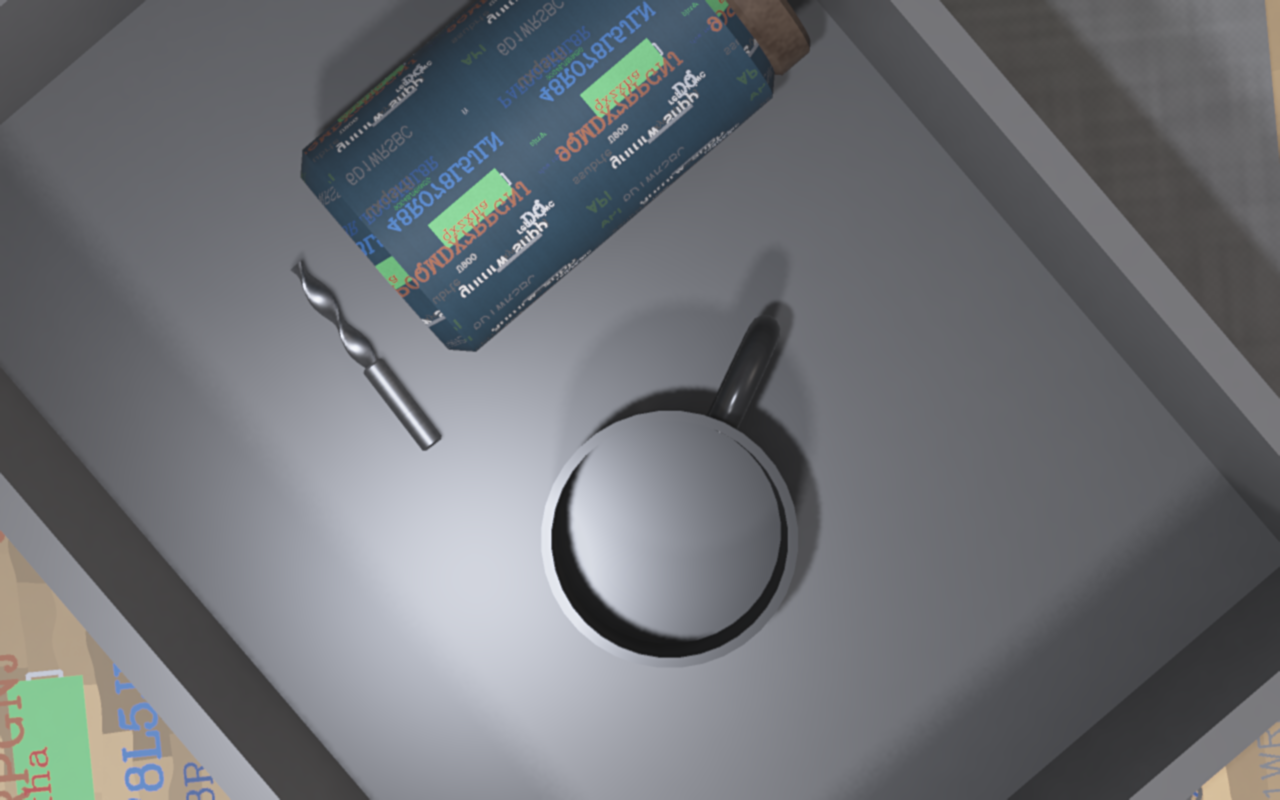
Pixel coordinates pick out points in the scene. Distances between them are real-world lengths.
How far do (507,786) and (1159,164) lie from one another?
0.29 metres

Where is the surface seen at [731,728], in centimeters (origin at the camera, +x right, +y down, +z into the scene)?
(3.0, 10.7, 131.5)

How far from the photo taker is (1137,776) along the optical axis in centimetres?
117.1

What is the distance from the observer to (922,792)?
1315 millimetres

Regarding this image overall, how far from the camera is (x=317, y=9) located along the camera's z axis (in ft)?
4.31

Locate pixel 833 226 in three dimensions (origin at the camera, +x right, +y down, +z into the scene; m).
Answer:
(0.063, -0.056, 1.315)

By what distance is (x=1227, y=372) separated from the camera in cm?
114.8

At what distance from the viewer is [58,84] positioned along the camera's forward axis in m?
1.31

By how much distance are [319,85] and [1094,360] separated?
267 millimetres

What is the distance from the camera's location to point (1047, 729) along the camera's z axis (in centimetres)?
131.5

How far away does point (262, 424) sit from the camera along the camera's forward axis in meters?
1.31

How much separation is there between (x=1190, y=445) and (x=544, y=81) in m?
0.25

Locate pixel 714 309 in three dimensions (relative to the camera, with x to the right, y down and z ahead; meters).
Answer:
(0.024, -0.029, 1.315)

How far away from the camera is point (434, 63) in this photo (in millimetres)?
1239

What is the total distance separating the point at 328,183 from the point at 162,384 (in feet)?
0.40

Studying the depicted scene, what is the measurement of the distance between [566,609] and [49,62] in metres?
0.24

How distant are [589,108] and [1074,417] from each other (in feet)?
0.67

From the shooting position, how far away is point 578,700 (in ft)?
4.32
